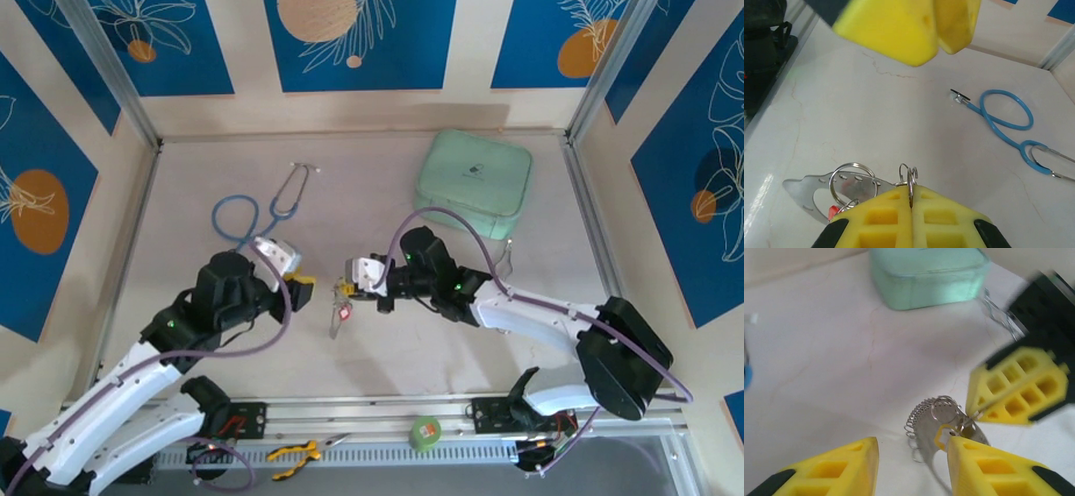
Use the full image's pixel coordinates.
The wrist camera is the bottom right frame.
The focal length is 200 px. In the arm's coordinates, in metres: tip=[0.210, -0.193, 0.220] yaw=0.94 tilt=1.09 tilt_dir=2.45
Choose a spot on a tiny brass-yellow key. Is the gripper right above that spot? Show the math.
Tiny brass-yellow key: at (943, 435)
Where the gripper would land: (894, 495)
Error right in the picture: about 0.032 m
Error up in the picture: about 0.028 m
Picture right, in the arm's axes = (cos(yaw), sin(yaw)) = (cos(0.94), sin(0.94)) = (0.590, 0.808)
Picture up, in the arm's axes = (-sin(yaw), cos(yaw)) = (-0.808, 0.590)
Move = error right * picture right + error up * picture up = 0.032 * (0.590, 0.808) + 0.028 * (-0.808, 0.590) = (-0.004, 0.042) m
Goal = tip + move = (0.210, -0.193) + (-0.004, 0.042) = (0.206, -0.151) m
Length of the move = sqrt((-0.004)^2 + 0.042^2) = 0.042 m
Lined up (within 0.02 m)? 0.042 >= 0.02, so no
